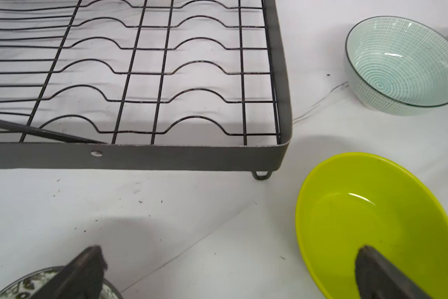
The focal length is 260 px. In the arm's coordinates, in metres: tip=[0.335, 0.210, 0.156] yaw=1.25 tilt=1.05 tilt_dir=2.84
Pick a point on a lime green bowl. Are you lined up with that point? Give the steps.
Lime green bowl: pixel (379, 215)
Where the gripper would land, going straight down: (227, 282)
Error right in the picture ≈ 0.133 m
Error up in the picture ≈ 0.045 m
Picture right, in the arm's axes = (cos(yaw), sin(yaw)) = (cos(1.25), sin(1.25)) = (0.315, 0.949)
Picture up, in the arm's axes = (-sin(yaw), cos(yaw)) = (-0.949, 0.315)
Move = error right × picture right + error up × picture up = 0.133 × (0.315, 0.949) + 0.045 × (-0.949, 0.315) = (-0.001, 0.140) m
Target = tip + move = (0.335, 0.210) + (-0.001, 0.140) = (0.334, 0.350) m
Length of the move = √((-0.001)² + 0.140²) = 0.140 m
Lined up (within 0.02 m)? 0.140 ≥ 0.02, so no
